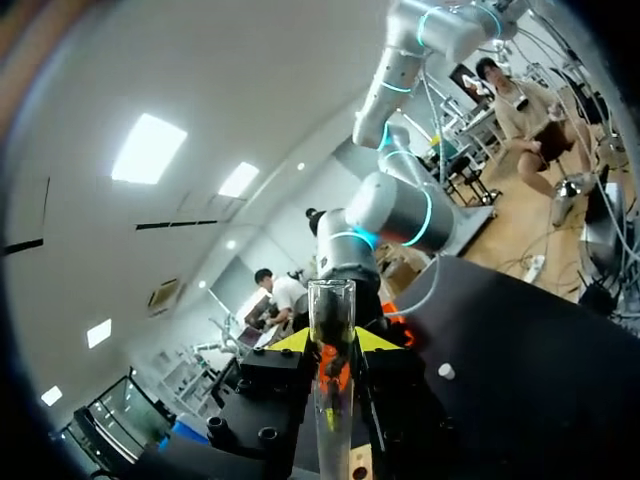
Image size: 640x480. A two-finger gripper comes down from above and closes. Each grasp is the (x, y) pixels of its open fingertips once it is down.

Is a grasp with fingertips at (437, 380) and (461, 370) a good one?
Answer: Yes

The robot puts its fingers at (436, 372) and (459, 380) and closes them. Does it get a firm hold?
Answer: Yes

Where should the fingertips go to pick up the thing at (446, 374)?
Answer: [[440, 383], [458, 365]]

